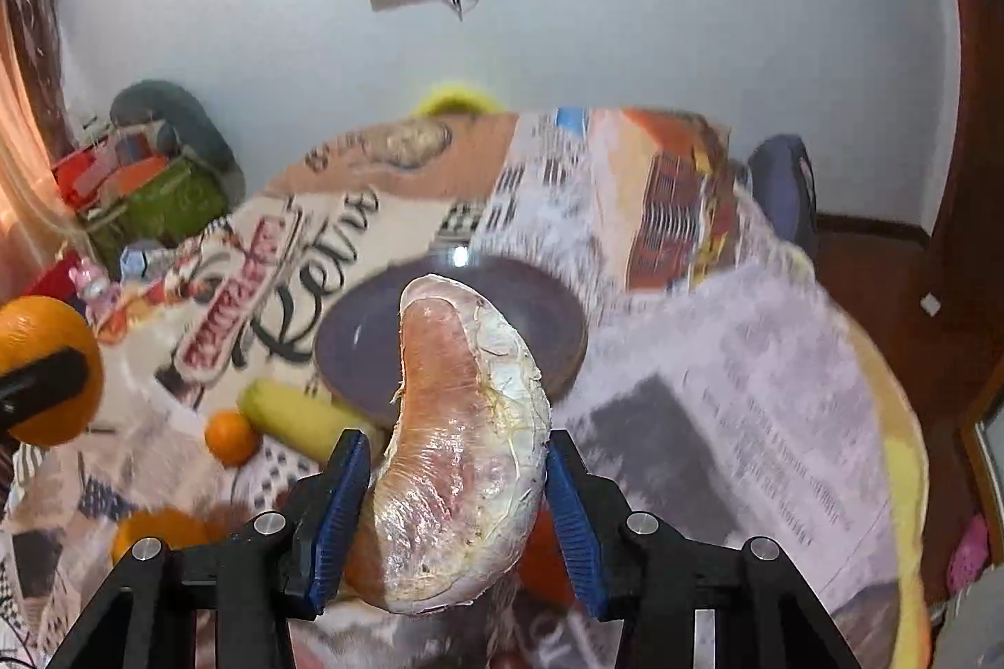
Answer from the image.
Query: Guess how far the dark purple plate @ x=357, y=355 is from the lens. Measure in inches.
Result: 12.0
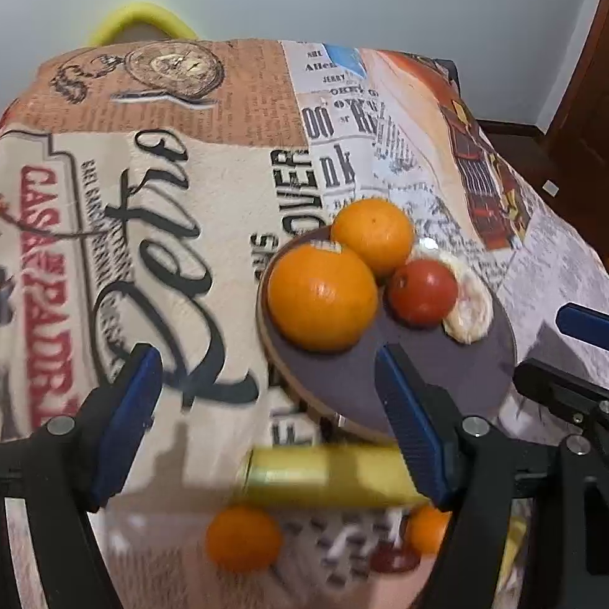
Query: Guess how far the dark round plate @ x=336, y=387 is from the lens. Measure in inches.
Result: 8.2
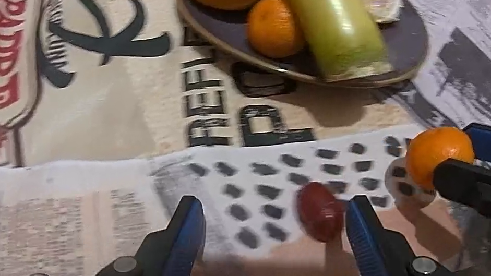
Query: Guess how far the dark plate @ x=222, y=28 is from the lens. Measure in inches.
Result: 7.3
